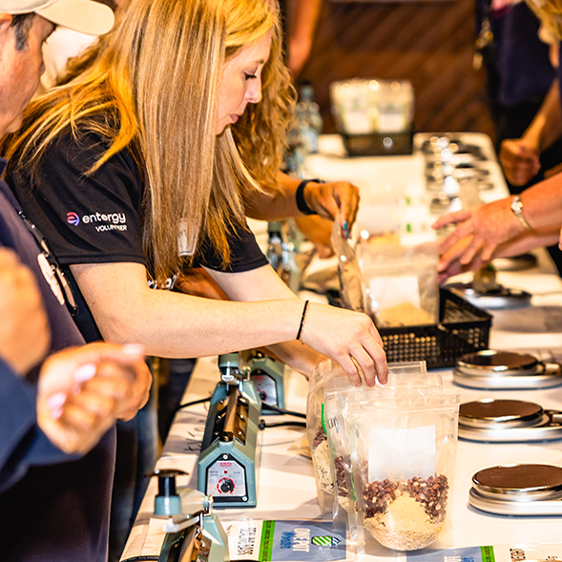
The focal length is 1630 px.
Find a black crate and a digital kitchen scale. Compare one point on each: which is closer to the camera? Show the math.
Black crate: pixel (441, 335), depth ≈ 264.4 cm
Digital kitchen scale: pixel (538, 491), depth ≈ 210.2 cm
Comparison: 210.2 < 264.4
Closer to the camera: digital kitchen scale
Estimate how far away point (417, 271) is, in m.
2.753
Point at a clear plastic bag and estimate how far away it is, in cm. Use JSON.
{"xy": [337, 427], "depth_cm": 203.0}
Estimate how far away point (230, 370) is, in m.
2.282
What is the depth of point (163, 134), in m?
2.172
